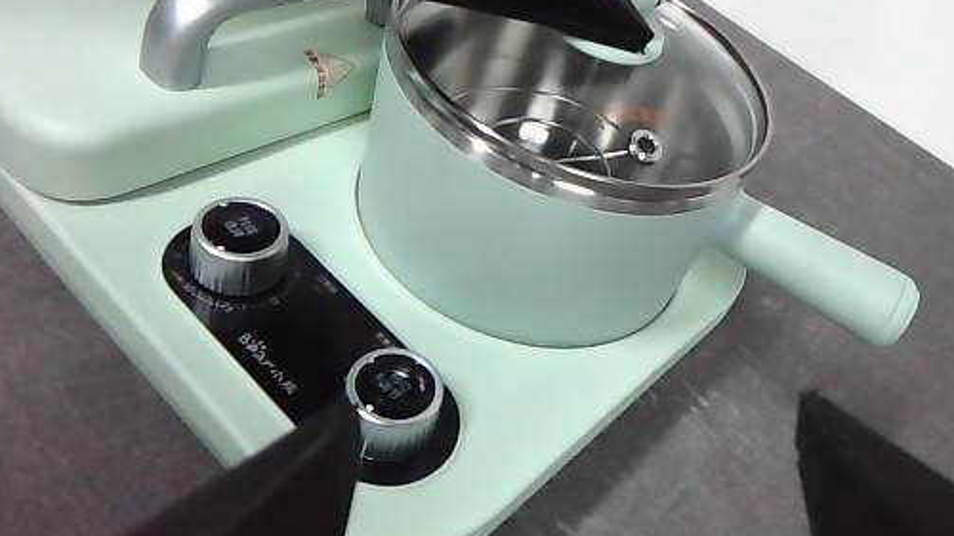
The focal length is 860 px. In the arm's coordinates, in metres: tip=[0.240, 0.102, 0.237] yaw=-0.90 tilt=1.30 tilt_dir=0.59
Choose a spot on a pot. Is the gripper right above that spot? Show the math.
Pot: pixel (548, 178)
Where the gripper would land: below the image
Gap right in the image ≈ 0.010 m
Gap up in the image ≈ 0.158 m
Image right, in the arm's axes = (cos(yaw), sin(yaw)) = (cos(-0.90), sin(-0.90)) = (0.622, -0.783)
Image up, in the arm's axes = (-sin(yaw), cos(yaw)) = (0.783, 0.622)
Move = gap right * image right + gap up * image up = 0.010 * (0.622, -0.783) + 0.158 * (0.783, 0.622) = (0.130, 0.090) m
New position = tip + move = (0.240, 0.102) + (0.130, 0.090) = (0.370, 0.192) m
Length of the move = sqrt(0.130^2 + 0.090^2) = 0.158 m
Lined up (within 0.02 m)? 0.158 >= 0.02, so no
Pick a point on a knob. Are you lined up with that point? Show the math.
Knob: pixel (239, 235)
Where the gripper would land: below the image
Gap right in the image ≈ -0.089 m
Gap up in the image ≈ 0.165 m
Image right, in the arm's axes = (cos(yaw), sin(yaw)) = (cos(-0.90), sin(-0.90)) = (0.622, -0.783)
Image up, in the arm's axes = (-sin(yaw), cos(yaw)) = (0.783, 0.622)
Move = gap right * image right + gap up * image up = -0.089 * (0.622, -0.783) + 0.165 * (0.783, 0.622) = (0.074, 0.172) m
New position = tip + move = (0.240, 0.102) + (0.074, 0.172) = (0.314, 0.274) m
Length of the move = sqrt(0.074^2 + 0.172^2) = 0.187 m
Lined up (within 0.02 m)? 0.187 >= 0.02, so no
